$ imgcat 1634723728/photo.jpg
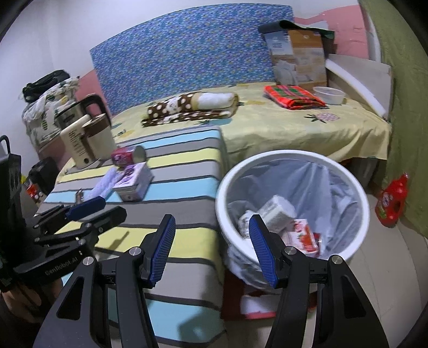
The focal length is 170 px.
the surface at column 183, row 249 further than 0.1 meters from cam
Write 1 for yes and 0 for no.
1

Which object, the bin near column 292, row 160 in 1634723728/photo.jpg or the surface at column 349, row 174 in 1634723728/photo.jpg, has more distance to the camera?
Looks like the bin near column 292, row 160 in 1634723728/photo.jpg.

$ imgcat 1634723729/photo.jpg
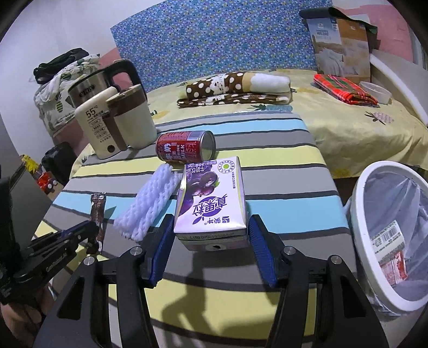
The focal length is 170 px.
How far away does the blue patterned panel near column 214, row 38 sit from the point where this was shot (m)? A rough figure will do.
It's roughly 0.98 meters from the lens.

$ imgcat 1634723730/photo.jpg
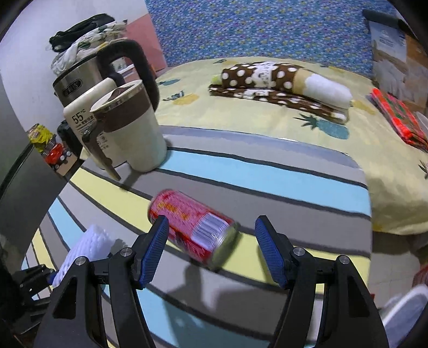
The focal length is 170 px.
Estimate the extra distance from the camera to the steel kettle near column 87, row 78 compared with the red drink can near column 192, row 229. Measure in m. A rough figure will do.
The steel kettle near column 87, row 78 is farther by 0.06 meters.

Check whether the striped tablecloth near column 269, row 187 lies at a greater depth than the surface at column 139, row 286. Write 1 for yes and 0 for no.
1

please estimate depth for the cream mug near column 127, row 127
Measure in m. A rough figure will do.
That's 0.20 meters.

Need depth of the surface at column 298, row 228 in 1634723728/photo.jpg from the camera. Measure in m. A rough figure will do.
Roughly 0.25 meters from the viewpoint.

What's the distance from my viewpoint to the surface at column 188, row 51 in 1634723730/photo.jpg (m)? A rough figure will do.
1.07 meters from the camera.

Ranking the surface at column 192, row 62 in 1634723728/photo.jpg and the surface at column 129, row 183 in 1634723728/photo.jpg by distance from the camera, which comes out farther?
It would be the surface at column 192, row 62 in 1634723728/photo.jpg.

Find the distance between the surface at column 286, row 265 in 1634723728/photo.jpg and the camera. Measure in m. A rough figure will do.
Close to 0.06 meters.

